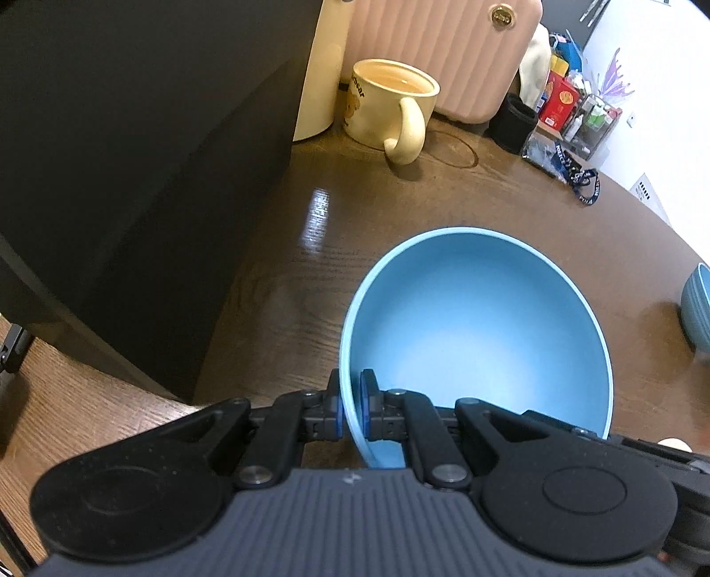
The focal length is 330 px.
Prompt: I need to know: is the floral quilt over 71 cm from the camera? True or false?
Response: Can't see any floral quilt

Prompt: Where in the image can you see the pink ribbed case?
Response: <444, 58>

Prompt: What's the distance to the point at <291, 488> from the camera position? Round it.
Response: ~5 cm

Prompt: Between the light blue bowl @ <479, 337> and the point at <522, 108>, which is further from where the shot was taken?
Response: The point at <522, 108>

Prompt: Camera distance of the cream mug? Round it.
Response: ~29 cm

